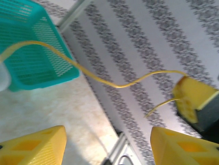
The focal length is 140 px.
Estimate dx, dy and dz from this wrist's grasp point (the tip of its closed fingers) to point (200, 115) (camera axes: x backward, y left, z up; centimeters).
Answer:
(-6.7, -11.2, -0.4)

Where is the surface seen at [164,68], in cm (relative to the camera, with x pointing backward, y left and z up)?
(-62.8, -26.8, 7.0)

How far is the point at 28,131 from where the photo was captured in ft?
1.31

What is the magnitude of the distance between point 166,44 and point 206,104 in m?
0.51

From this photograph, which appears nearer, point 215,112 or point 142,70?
point 215,112

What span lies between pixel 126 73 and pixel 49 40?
0.40m

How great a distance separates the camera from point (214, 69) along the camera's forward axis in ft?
1.79

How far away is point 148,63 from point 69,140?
1.588 ft

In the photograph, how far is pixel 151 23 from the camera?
2.015ft

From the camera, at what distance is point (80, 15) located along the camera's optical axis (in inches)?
30.06

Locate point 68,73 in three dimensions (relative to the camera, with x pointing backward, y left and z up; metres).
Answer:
(-0.554, 0.159, 0.041)

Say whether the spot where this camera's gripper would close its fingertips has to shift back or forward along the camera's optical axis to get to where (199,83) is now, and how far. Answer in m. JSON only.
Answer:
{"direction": "forward", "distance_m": 0.068}

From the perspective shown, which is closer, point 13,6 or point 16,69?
point 16,69

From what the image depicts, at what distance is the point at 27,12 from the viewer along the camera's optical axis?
1.789 ft

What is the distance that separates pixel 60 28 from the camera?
0.81 metres

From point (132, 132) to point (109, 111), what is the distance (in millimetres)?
175

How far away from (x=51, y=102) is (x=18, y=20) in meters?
0.36

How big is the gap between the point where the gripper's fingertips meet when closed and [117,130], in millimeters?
753

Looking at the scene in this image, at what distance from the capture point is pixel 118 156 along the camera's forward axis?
0.66 m

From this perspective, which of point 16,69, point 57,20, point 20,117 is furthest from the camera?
point 57,20

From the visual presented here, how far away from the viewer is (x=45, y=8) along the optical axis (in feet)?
2.14

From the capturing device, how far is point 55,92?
543 millimetres

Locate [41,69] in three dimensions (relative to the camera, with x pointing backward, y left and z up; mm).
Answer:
(-534, 262, 54)

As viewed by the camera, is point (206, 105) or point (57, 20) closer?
point (206, 105)

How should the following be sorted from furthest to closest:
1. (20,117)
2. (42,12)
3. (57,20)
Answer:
(57,20), (42,12), (20,117)

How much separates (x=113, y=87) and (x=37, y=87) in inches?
17.80

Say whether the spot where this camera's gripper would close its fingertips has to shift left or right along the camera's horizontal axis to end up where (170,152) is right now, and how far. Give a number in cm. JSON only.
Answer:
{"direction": "right", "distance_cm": 3.1}
